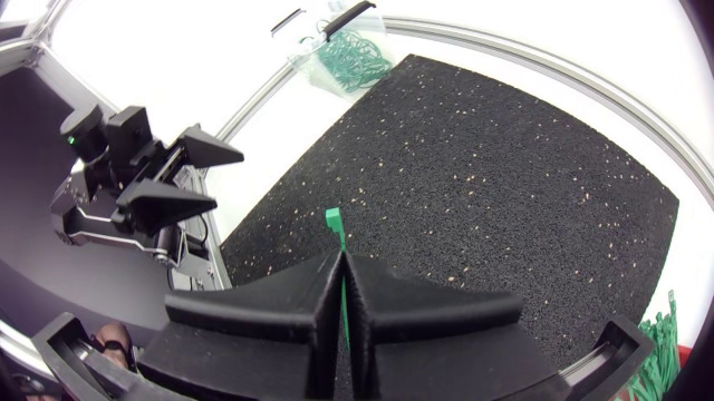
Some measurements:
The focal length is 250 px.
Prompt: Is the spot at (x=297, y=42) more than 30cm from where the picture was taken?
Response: yes

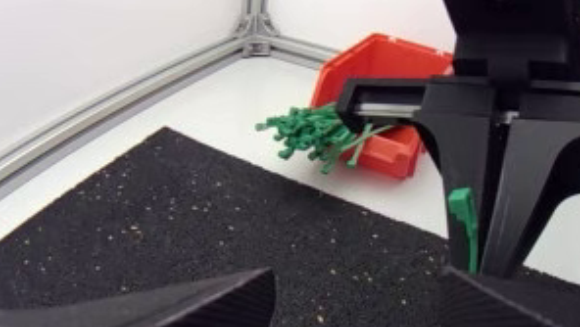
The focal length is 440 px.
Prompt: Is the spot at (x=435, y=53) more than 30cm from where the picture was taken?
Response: yes

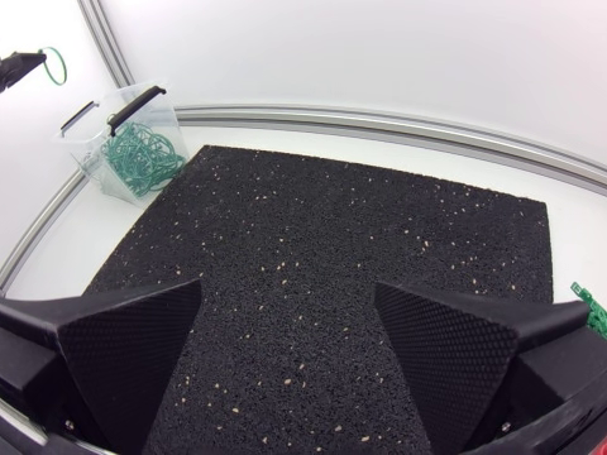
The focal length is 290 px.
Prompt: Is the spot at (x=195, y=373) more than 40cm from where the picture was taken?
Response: no

